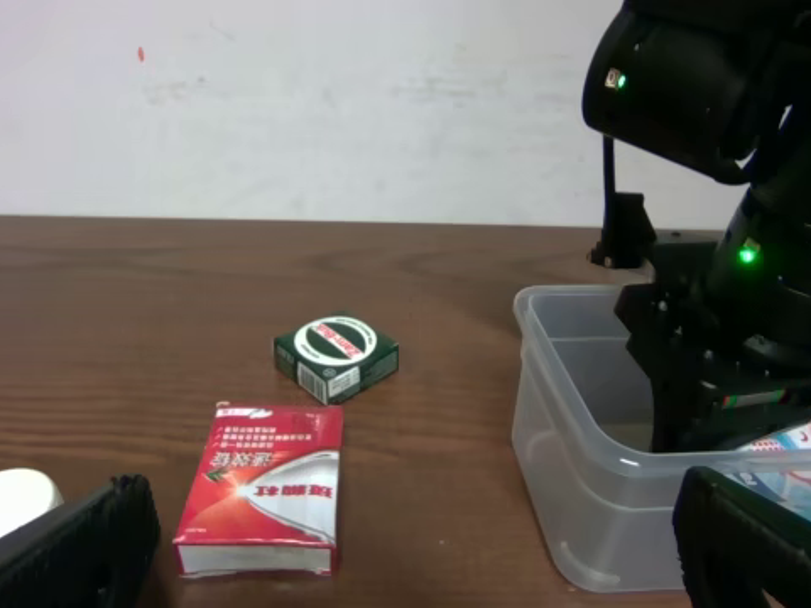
(1) Counting pixel columns from the left edge, does the white round cap @ column 14, row 495 come before the middle column?
Solution: yes
(2) To tow the red box @ column 257, row 521 toward the nearer side edge of the picture, do you pull it right?
Solution: no
(3) Suppose someone pokes the white round cap @ column 14, row 495 so it slides left in the picture; does it go away from the centre or toward the centre of the frame?
Solution: away from the centre
